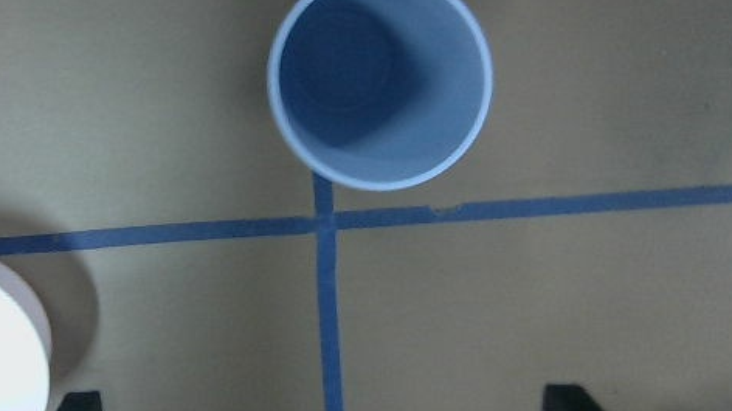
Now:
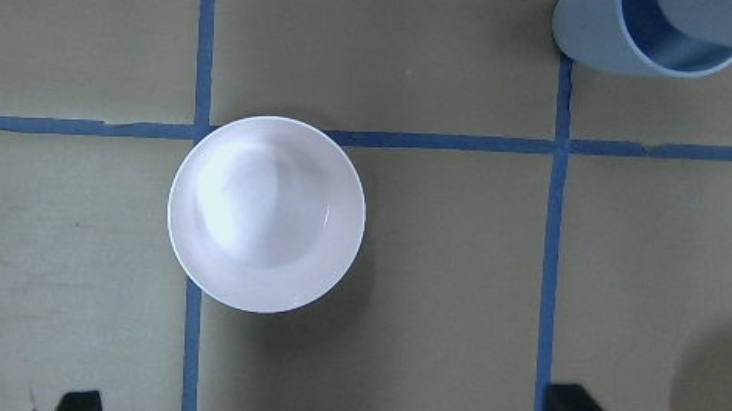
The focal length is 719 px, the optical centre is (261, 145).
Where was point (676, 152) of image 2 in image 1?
[479, 211]
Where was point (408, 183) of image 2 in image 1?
[136, 288]
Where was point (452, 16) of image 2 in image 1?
[156, 73]
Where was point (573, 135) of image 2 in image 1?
[338, 208]
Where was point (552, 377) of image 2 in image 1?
out of view
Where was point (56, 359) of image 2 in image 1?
out of view
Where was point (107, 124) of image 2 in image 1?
out of view
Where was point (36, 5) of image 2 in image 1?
out of view
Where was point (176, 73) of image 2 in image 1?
out of view
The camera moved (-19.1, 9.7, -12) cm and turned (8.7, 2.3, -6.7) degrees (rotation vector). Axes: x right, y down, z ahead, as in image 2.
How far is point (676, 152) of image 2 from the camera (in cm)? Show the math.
Match in image 1: (479, 211)
Lens distortion: small
Without the rotation = (479, 211) rotated by (-8.7, -2.3, 6.7) degrees = (438, 346)
Disparity in x = 438 - 676 = -238 px
Pixels from centre = 438 - 261 = 177 px
Depth = (focal length * move right - pixels from centre * move ahead) / disparity = (719 * (-19.1) - 177 * (-12)) / (-238) = (-13732.9 - (-2124)) / (-238) = -11608.9 / (-238) = 48.8 cm
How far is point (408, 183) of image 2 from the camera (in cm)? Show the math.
Match in image 1: (136, 288)
Lens distortion: small
Without the rotation = (136, 288) rotated by (-8.7, -2.3, 6.7) degrees = (77, 389)
Disparity in x = 77 - 408 = -331 px
Pixels from centre = 77 - 261 = -184 px
Depth = (focal length * move right - pixels from centre * move ahead) / disparity = (719 * (-19.1) - (-184) * (-12)) / (-331) = (-13732.9 - 2208) / (-331) = -15940.9 / (-331) = 48.2 cm
